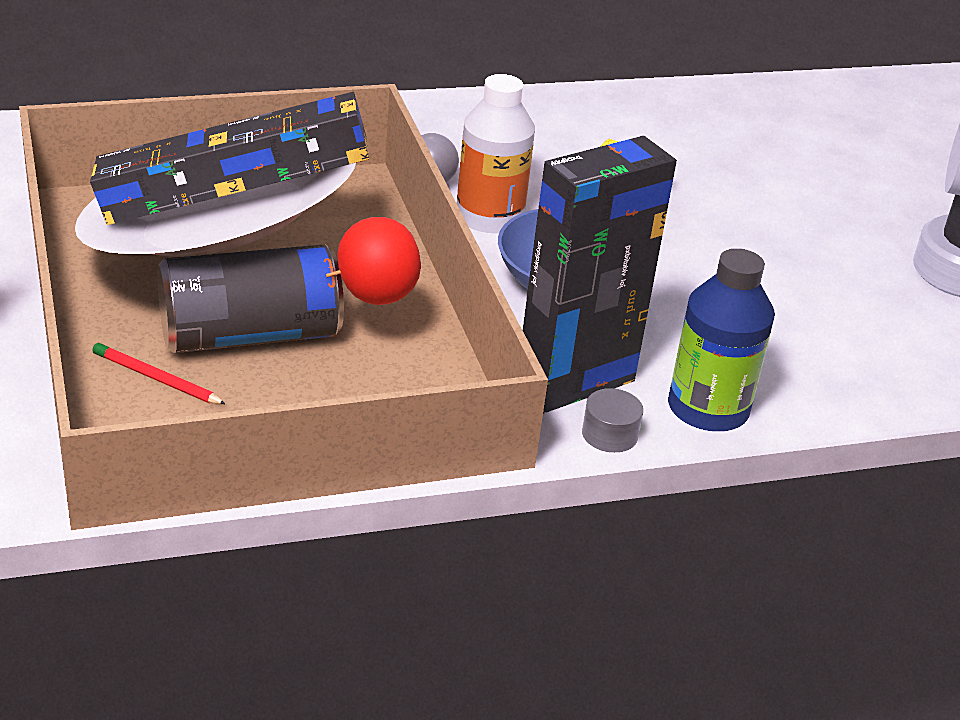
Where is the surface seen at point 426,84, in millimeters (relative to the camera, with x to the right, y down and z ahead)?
(-99, -511, 2843)

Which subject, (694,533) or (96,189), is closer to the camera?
(96,189)

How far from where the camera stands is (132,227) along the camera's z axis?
1121 millimetres

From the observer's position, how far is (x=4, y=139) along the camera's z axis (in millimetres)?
1291

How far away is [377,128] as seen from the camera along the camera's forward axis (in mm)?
1286

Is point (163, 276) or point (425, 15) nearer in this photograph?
point (163, 276)

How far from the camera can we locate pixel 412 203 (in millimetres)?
1234

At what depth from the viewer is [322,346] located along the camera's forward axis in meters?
1.098

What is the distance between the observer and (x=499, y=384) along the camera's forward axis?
0.965 metres

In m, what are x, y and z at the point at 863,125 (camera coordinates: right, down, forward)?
(0.362, -0.221, 1.447)

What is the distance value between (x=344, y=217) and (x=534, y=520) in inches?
31.16

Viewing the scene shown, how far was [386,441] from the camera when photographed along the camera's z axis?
3.169 ft

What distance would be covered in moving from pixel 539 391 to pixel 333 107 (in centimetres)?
27.6

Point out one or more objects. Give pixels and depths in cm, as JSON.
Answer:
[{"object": "pencil", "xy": [156, 374], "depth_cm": 104.6}]

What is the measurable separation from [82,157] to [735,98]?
0.619m

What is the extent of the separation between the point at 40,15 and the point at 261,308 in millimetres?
2093

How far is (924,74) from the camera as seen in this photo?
154.6 centimetres

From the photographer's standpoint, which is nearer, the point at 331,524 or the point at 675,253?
the point at 331,524
